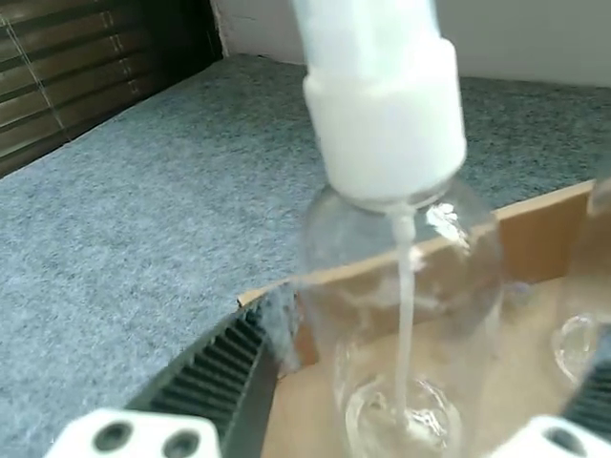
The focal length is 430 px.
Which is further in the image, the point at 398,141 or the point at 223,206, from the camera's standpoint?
the point at 223,206

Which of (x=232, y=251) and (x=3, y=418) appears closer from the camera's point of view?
(x=3, y=418)

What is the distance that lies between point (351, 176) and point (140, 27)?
44.3 cm

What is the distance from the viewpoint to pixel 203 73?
17.36 inches

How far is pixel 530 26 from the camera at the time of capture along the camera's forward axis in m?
0.298

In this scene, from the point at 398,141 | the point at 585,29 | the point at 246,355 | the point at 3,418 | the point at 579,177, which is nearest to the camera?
the point at 398,141

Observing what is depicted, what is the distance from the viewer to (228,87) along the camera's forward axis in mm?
403

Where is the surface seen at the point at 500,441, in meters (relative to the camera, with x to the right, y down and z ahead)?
(0.060, 0.065, 0.133)

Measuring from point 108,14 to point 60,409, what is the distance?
37.1cm

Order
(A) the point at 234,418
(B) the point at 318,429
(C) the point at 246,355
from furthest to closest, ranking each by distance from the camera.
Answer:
1. (B) the point at 318,429
2. (C) the point at 246,355
3. (A) the point at 234,418

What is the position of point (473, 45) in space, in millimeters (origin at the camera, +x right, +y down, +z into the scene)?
(127, -138, 326)

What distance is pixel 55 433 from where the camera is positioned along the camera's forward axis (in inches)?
6.38

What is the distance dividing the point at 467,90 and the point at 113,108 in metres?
0.330

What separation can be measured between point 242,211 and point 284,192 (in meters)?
0.028

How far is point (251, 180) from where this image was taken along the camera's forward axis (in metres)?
0.274

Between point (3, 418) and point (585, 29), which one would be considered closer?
point (3, 418)

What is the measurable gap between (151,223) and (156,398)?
0.616 ft

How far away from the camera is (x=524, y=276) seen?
0.170 meters

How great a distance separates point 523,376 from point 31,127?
410 millimetres

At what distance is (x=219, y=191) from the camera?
0.272 m

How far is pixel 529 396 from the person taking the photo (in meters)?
0.141

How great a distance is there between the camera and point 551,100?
0.288 meters

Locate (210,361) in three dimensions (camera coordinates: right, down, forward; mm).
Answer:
(-22, 30, 99)
